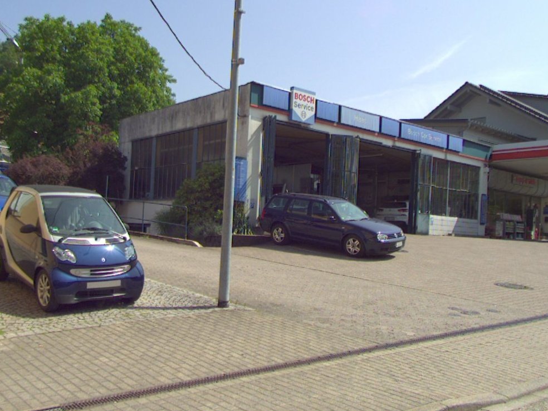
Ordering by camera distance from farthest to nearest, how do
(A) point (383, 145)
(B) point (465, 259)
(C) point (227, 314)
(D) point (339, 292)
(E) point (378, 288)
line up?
(A) point (383, 145), (B) point (465, 259), (E) point (378, 288), (D) point (339, 292), (C) point (227, 314)

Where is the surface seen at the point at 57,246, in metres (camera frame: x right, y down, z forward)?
(-2.92, 0.53, 7.12)

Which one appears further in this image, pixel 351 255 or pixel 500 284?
pixel 351 255

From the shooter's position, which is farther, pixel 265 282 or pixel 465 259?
pixel 465 259

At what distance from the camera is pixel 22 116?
49544mm

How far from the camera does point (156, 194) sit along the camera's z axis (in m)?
24.2

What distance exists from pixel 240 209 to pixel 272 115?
3308 mm

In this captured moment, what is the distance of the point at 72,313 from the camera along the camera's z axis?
22.9 ft

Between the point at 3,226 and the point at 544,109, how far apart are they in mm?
35737

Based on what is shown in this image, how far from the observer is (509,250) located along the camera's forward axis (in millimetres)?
20150

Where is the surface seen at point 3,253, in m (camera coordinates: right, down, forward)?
(-4.14, 0.70, 7.99)

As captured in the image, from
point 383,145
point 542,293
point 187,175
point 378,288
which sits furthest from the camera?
point 383,145

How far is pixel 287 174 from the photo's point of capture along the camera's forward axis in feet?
81.5

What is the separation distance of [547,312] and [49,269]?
8058 mm

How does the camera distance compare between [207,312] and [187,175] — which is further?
[187,175]

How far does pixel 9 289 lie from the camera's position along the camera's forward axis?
7.70m

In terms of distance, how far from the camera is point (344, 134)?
22.8 meters

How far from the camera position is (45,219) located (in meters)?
7.24

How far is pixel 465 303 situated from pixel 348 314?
9.65 ft

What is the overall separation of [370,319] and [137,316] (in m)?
3.24

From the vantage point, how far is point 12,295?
7.36m

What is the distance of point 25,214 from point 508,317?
753 cm

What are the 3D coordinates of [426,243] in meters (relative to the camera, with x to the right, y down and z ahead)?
(5.21, 1.27, 20.09)
